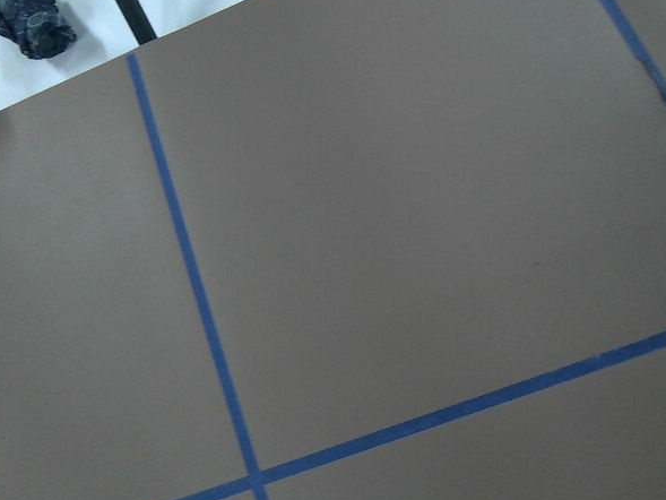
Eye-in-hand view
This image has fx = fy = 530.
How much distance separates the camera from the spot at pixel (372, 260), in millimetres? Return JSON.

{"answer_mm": 416}

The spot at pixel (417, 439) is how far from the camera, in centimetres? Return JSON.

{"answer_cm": 38.4}

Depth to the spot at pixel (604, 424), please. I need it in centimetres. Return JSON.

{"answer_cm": 36.3}

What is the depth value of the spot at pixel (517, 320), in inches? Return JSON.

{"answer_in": 15.2}

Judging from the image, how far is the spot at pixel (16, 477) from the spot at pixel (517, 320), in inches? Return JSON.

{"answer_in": 16.7}

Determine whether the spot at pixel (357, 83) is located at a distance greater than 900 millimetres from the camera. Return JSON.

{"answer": false}

